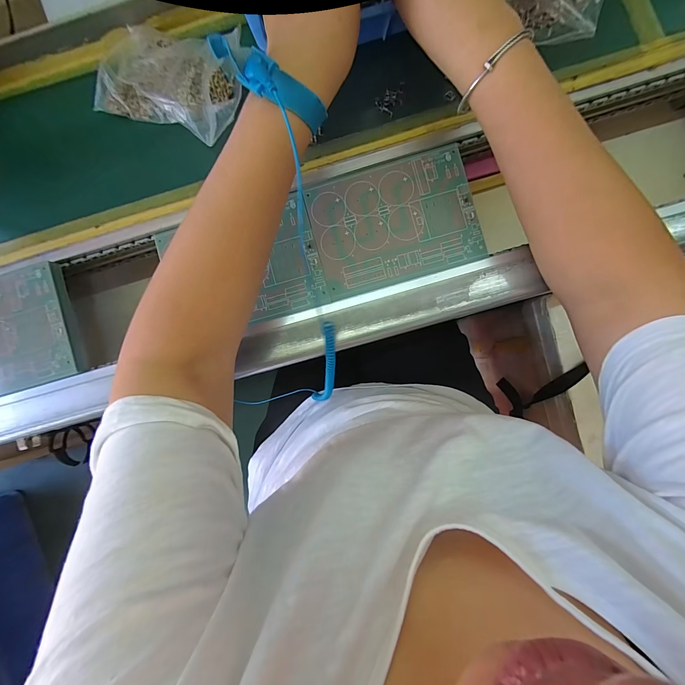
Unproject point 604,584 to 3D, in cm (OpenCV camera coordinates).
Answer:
(13.2, 12.2, 16.1)

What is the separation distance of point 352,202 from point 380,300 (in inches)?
4.37

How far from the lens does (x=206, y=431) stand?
0.208 m

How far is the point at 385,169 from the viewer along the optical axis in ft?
1.106

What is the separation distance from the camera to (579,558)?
170mm

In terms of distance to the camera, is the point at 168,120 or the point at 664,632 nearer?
the point at 664,632

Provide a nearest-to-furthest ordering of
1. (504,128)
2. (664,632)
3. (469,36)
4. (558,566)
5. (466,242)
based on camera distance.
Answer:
(664,632)
(558,566)
(469,36)
(504,128)
(466,242)

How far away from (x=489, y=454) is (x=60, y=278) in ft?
1.578

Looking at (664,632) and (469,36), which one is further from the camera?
(469,36)

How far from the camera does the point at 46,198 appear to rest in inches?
15.26

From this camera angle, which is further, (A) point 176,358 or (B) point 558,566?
(A) point 176,358

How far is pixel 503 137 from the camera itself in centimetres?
25.9

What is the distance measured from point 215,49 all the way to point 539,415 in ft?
2.351

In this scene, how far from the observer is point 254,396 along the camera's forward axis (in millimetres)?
559

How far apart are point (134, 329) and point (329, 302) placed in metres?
0.176

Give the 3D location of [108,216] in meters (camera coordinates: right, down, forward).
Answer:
(-0.251, -0.135, 0.343)

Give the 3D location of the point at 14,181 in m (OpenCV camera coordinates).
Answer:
(-0.391, -0.192, 0.381)

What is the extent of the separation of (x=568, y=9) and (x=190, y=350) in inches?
16.99

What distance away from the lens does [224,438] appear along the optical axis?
223 mm

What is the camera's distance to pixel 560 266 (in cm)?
27.9

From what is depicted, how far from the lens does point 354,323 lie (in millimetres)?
326

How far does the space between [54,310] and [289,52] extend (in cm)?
34.5

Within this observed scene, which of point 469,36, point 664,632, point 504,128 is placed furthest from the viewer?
point 504,128
